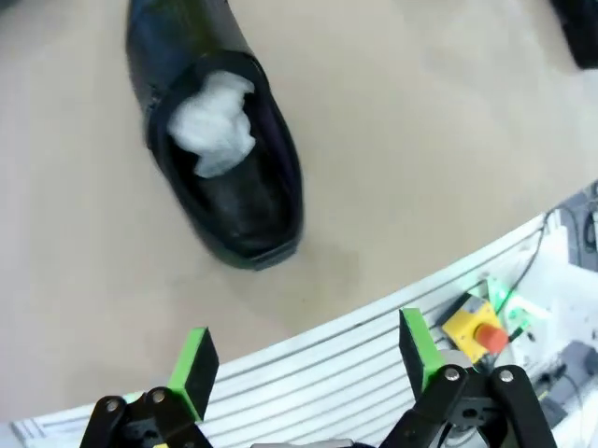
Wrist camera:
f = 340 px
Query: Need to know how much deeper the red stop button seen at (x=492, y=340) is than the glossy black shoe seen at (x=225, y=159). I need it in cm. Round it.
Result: 20 cm
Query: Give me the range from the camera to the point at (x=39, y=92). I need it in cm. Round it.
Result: 21 cm
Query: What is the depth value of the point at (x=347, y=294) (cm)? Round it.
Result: 29 cm
